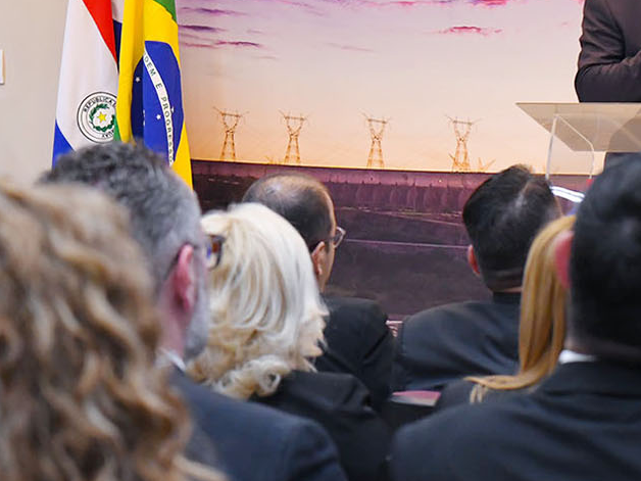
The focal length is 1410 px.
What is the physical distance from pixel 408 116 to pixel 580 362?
4.02m

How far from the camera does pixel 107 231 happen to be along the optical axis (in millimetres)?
1055

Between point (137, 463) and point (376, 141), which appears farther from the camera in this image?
point (376, 141)

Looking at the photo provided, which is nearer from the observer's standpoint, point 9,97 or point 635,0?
point 635,0

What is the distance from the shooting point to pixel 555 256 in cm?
225

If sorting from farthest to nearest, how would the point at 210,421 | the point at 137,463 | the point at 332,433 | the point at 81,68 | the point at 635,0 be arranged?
the point at 81,68 > the point at 635,0 > the point at 332,433 > the point at 210,421 > the point at 137,463

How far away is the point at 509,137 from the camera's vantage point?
5.74 metres

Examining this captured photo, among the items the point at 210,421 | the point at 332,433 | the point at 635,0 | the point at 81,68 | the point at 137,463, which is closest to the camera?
the point at 137,463

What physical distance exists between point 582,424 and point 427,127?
4079 millimetres

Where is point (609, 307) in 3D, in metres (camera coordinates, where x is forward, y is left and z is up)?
(1.84, -0.36, -0.08)

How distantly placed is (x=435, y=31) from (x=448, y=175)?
580 mm

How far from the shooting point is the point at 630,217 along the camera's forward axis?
6.08 ft

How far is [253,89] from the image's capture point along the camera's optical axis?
5912mm

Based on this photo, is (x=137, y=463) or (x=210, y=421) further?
(x=210, y=421)

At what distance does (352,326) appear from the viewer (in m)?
3.02

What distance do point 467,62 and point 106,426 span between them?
489cm

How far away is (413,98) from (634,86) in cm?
150

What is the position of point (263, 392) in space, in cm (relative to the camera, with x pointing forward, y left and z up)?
(236, 10, -25)

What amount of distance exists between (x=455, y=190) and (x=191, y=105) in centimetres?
117

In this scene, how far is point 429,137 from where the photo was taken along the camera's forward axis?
579 cm

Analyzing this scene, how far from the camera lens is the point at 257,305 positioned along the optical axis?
2428mm

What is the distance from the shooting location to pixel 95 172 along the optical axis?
2157 millimetres

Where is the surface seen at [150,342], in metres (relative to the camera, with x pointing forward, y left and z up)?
(1.04, 0.13, -0.08)
